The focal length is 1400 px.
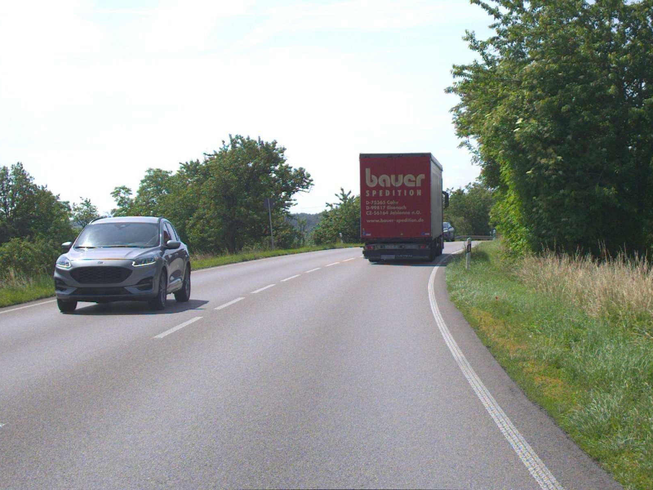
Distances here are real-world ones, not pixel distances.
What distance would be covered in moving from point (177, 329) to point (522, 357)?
577 cm

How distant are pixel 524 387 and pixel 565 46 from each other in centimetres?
2281

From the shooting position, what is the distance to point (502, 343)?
57.1ft

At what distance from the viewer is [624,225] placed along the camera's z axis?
3541 centimetres

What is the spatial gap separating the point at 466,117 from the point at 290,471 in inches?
1406

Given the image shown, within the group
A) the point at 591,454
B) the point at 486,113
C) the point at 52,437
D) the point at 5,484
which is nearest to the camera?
the point at 5,484

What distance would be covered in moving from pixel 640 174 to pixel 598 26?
377cm

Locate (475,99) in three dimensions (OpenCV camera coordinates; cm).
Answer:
(462, -446, 4330)

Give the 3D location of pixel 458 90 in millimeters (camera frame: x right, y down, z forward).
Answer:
(4019, -4677, 42569)

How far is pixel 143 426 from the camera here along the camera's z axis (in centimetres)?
1041

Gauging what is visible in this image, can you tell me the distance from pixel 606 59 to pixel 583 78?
5.11ft

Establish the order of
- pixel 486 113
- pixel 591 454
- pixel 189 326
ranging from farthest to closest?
pixel 486 113 → pixel 189 326 → pixel 591 454

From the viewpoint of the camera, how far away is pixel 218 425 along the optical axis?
10395 millimetres

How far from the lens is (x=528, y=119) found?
1379 inches

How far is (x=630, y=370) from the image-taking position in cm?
1311

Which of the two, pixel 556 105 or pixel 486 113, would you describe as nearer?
pixel 556 105

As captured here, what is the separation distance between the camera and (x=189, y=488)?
26.2 feet

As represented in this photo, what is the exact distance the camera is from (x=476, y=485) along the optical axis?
8.07 meters

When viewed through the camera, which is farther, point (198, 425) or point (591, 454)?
point (198, 425)

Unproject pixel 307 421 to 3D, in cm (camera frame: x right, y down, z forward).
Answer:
(-15, 133, 1060)

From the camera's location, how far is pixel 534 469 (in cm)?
862

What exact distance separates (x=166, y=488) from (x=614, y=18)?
29.7 m

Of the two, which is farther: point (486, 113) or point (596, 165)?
point (486, 113)
